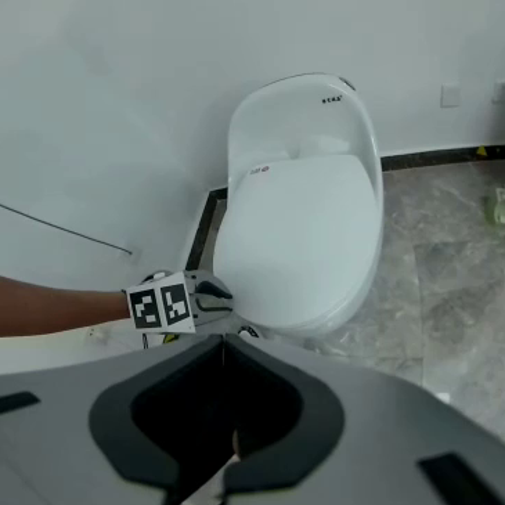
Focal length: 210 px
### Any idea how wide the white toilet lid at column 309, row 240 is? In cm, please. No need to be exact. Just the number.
38

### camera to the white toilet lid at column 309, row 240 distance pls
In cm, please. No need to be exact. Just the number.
42

